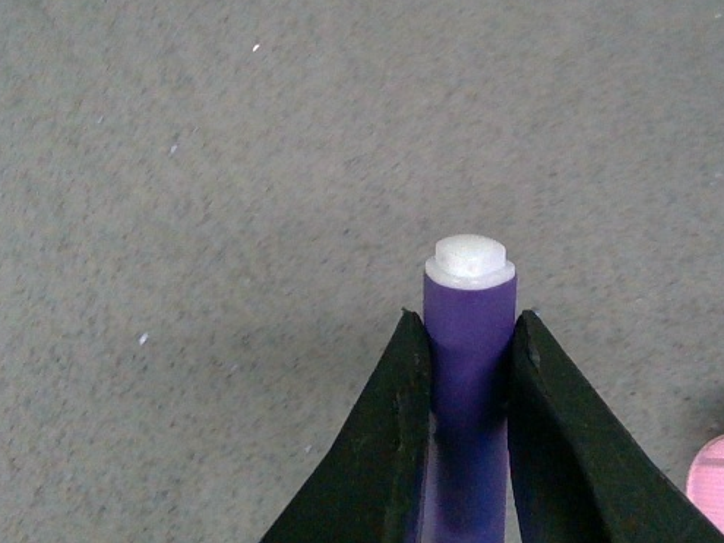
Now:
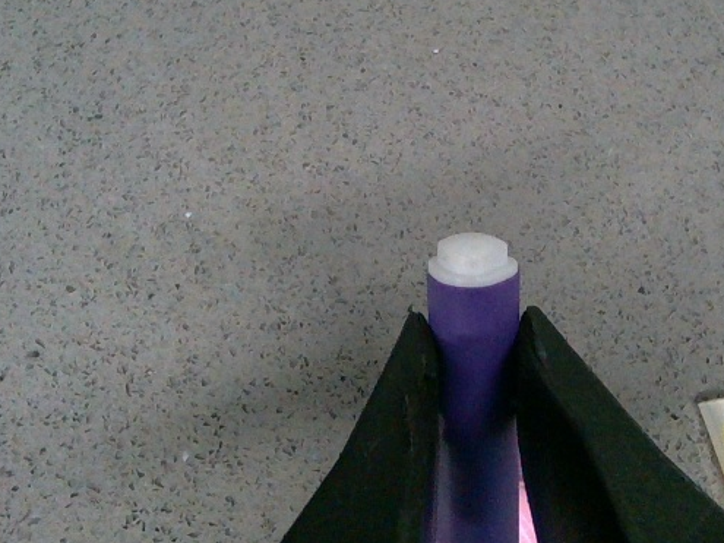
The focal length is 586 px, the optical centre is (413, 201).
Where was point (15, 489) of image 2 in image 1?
hidden
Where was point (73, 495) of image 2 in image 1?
hidden
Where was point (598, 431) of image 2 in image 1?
on the gripper
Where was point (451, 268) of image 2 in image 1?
moved
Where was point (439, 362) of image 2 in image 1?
on the gripper
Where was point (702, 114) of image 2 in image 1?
out of view
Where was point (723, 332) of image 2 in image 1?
out of view
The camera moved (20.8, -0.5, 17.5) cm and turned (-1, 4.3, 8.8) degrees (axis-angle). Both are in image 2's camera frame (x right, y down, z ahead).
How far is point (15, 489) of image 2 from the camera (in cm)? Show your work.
In image 1: hidden, so can't triangulate
Estimated depth ≈ 19.7 cm
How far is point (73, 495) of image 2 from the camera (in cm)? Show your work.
In image 1: hidden, so can't triangulate
Estimated depth ≈ 19.9 cm
